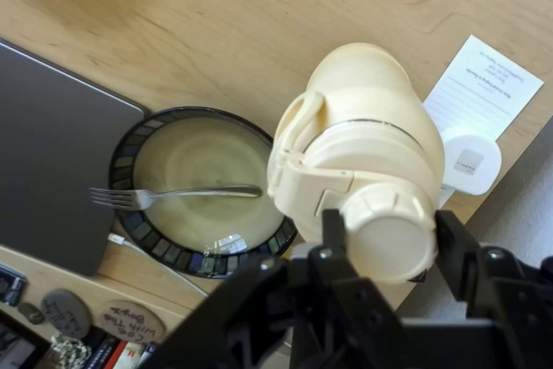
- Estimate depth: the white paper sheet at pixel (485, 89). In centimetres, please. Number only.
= 40.1
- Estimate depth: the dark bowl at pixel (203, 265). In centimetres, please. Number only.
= 45.0
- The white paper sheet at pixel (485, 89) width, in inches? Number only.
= 3.6
